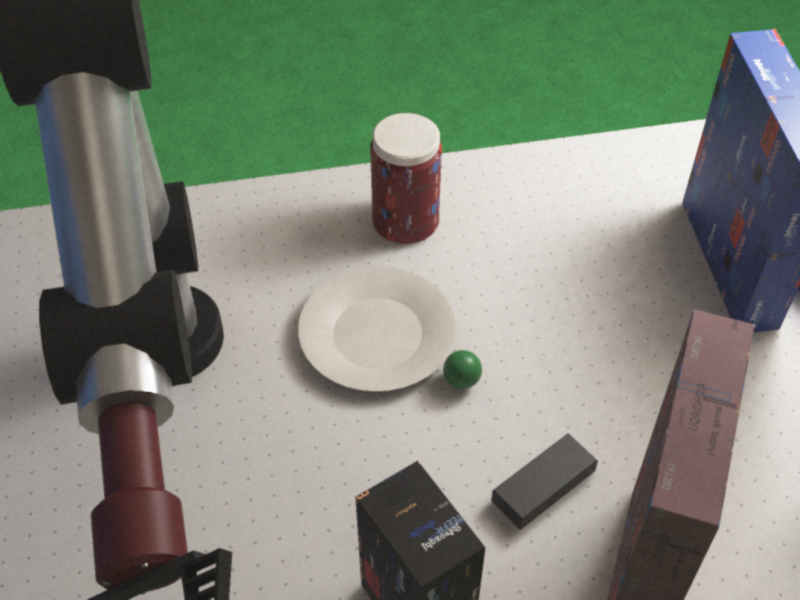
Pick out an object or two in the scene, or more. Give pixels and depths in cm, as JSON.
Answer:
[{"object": "box", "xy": [751, 180], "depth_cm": 114.1}]

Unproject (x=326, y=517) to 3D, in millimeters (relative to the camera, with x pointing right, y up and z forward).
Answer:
(-74, -218, 1078)

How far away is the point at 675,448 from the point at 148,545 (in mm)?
379

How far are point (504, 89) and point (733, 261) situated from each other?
1.76 m

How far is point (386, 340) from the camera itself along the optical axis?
1.21 meters

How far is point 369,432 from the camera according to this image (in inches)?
44.94

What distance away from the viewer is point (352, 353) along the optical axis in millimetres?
1203

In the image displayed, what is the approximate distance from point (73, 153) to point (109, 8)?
0.11 m

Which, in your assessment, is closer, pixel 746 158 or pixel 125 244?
pixel 125 244

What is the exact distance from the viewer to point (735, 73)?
1.15 meters

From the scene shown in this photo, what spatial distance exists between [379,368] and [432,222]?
0.691 feet

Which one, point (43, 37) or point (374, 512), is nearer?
point (43, 37)

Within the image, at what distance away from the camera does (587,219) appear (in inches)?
52.70

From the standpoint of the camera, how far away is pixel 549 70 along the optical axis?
9.657 ft

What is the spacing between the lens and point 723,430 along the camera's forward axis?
0.79 m

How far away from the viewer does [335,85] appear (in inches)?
114.35

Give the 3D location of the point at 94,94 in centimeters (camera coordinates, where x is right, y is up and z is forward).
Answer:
(-22.5, 15.2, 79.2)

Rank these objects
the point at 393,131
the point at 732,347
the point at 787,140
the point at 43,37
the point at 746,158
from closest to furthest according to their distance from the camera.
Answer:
1. the point at 43,37
2. the point at 732,347
3. the point at 787,140
4. the point at 746,158
5. the point at 393,131
